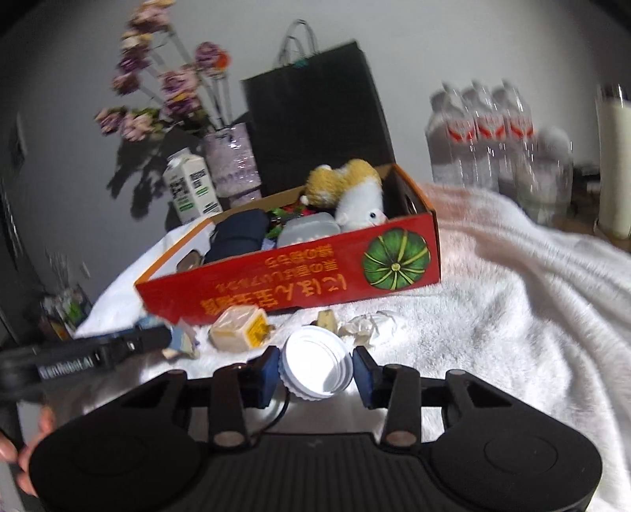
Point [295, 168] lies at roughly fifty-three centimetres from the camera.
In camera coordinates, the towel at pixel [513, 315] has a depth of eighteen centimetres.
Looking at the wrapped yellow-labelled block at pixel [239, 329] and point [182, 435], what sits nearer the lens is point [182, 435].
